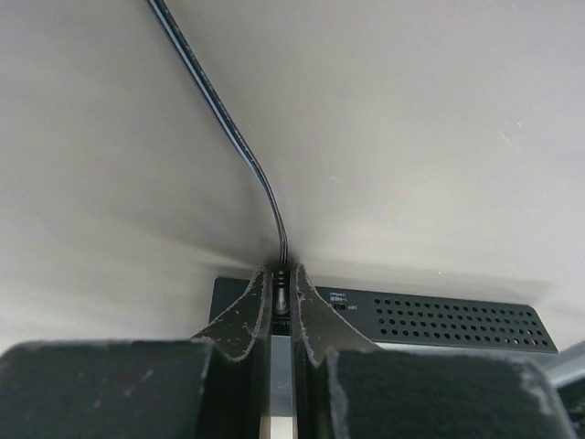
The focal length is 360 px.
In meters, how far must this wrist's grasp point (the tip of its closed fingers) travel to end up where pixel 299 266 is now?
0.01

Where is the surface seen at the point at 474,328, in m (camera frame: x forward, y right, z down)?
(0.165, 0.085, 0.049)

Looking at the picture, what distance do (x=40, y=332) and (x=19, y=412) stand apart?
0.19m

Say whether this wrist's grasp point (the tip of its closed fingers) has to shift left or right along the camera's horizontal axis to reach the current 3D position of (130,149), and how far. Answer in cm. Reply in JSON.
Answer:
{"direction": "left", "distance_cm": 4.6}

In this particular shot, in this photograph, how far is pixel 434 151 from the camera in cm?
11.4

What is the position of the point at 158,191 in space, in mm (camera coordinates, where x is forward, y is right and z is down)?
(120, -45, -10)

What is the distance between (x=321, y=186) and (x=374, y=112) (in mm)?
30

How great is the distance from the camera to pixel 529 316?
17.3 cm

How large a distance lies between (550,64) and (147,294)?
169mm

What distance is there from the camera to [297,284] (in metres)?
0.12

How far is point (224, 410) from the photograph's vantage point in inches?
1.43

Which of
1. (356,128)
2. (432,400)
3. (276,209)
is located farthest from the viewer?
(276,209)

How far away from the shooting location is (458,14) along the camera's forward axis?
0.09 metres

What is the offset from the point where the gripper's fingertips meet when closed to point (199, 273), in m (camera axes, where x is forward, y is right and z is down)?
(0.004, -0.036, 0.002)

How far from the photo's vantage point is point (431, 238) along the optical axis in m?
0.14

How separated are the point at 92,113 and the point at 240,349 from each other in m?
0.08

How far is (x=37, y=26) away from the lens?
84mm

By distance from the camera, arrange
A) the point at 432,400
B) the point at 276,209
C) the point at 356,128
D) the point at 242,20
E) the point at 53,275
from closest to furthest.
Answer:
the point at 432,400
the point at 242,20
the point at 356,128
the point at 276,209
the point at 53,275

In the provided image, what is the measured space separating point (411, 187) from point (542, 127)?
42mm

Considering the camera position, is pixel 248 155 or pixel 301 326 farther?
pixel 248 155

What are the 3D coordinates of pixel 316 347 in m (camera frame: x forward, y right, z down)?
(0.071, 0.005, 0.025)

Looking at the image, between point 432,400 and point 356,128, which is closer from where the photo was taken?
point 432,400

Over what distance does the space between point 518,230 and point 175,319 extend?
0.526 feet

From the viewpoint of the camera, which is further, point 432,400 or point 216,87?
point 216,87

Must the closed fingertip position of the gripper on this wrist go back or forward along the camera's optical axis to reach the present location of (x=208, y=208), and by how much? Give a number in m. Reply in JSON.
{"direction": "back", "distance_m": 0.022}

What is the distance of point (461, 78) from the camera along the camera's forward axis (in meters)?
0.10

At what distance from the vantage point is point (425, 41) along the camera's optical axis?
9.0 cm
